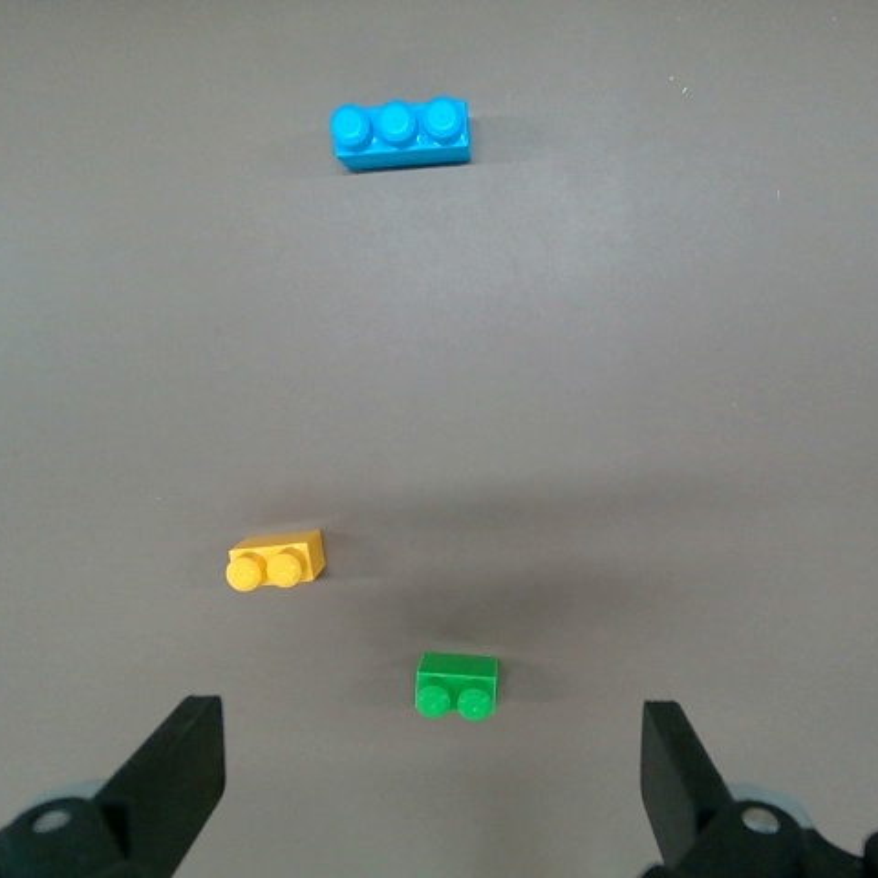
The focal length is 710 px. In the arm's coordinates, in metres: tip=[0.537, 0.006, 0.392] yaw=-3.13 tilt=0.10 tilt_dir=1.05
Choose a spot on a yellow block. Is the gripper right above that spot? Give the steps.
Yellow block: pixel (275, 558)
Where the gripper would land: (494, 438)
Offset right in the picture ≈ -0.161 m
Offset up in the picture ≈ -0.080 m
Picture right, in the arm's axes = (cos(yaw), sin(yaw)) = (cos(-3.13), sin(-3.13)) = (-1.000, -0.012)
Picture up, in the arm's axes = (-sin(yaw), cos(yaw)) = (0.012, -1.000)
Move = offset right · picture right + offset up · picture up = -0.161 · (-1.000, -0.012) + (-0.080) · (0.012, -1.000) = (0.160, 0.082) m
Target = tip + move = (0.537, 0.006) + (0.160, 0.082) = (0.697, 0.088) m
Length of the move = √(0.160² + 0.082²) = 0.180 m
Lined up (within 0.02 m)? 0.180 ≥ 0.02, so no
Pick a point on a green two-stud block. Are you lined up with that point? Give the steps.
Green two-stud block: pixel (452, 681)
Where the gripper would land: (494, 438)
Offset right in the picture ≈ -0.033 m
Offset up in the picture ≈ -0.183 m
Picture right, in the arm's axes = (cos(yaw), sin(yaw)) = (cos(-3.13), sin(-3.13)) = (-1.000, -0.012)
Picture up, in the arm's axes = (-sin(yaw), cos(yaw)) = (0.012, -1.000)
Move = offset right · picture right + offset up · picture up = -0.033 · (-1.000, -0.012) + (-0.183) · (0.012, -1.000) = (0.031, 0.183) m
Target = tip + move = (0.537, 0.006) + (0.031, 0.183) = (0.568, 0.189) m
Length of the move = √(0.031² + 0.183²) = 0.186 m
Lined up (within 0.02 m)? 0.186 ≥ 0.02, so no
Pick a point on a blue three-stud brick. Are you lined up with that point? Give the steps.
Blue three-stud brick: pixel (392, 136)
Where the gripper would land: (494, 438)
Offset right in the picture ≈ -0.065 m
Offset up in the picture ≈ 0.215 m
Picture right, in the arm's axes = (cos(yaw), sin(yaw)) = (cos(-3.13), sin(-3.13)) = (-1.000, -0.012)
Picture up, in the arm's axes = (-sin(yaw), cos(yaw)) = (0.012, -1.000)
Move = offset right · picture right + offset up · picture up = -0.065 · (-1.000, -0.012) + 0.215 · (0.012, -1.000) = (0.068, -0.214) m
Target = tip + move = (0.537, 0.006) + (0.068, -0.214) = (0.605, -0.208) m
Length of the move = √(0.068² + (-0.214)²) = 0.225 m
Lined up (within 0.02 m)? 0.225 ≥ 0.02, so no
